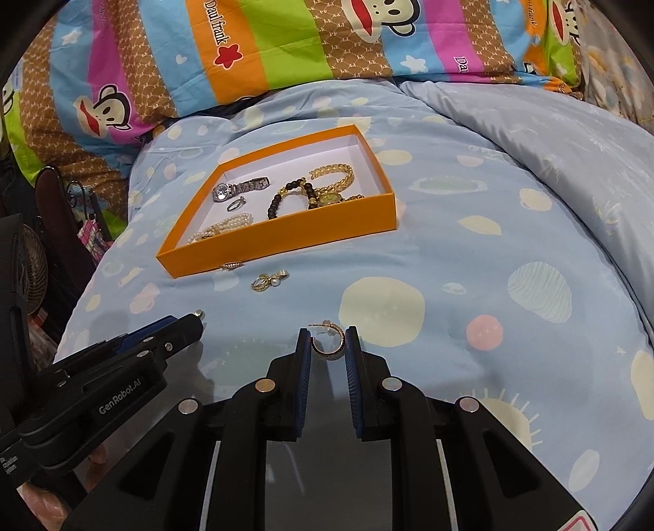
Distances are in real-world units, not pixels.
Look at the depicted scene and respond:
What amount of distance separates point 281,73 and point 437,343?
24.10 inches

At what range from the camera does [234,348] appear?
14.6 cm

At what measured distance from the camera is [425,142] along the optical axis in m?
0.28

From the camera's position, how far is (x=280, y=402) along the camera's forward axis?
0.234ft

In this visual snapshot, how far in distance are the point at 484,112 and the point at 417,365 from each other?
368mm

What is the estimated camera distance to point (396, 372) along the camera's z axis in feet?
0.38

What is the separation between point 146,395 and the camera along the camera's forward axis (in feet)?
0.25

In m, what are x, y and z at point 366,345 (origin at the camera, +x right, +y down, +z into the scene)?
(0.020, 0.037, 0.128)

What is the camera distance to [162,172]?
533 millimetres

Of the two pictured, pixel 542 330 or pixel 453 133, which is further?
pixel 453 133

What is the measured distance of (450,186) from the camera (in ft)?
0.67

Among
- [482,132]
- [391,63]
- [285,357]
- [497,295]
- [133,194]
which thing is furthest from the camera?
[133,194]

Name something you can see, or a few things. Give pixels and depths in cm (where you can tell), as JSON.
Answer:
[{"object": "pearl", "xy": [268, 281], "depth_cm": 17.5}, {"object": "orange tray", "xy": [285, 244], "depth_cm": 18.8}, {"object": "fan", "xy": [29, 269]}, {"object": "gold hoop earring", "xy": [328, 345]}]

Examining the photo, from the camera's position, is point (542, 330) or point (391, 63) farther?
point (391, 63)

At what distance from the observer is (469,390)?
0.10 m

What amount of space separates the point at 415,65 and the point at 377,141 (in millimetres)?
375

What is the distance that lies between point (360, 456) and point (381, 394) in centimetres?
4.7

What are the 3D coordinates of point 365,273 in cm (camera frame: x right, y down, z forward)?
(2.3, -0.1, 15.9)
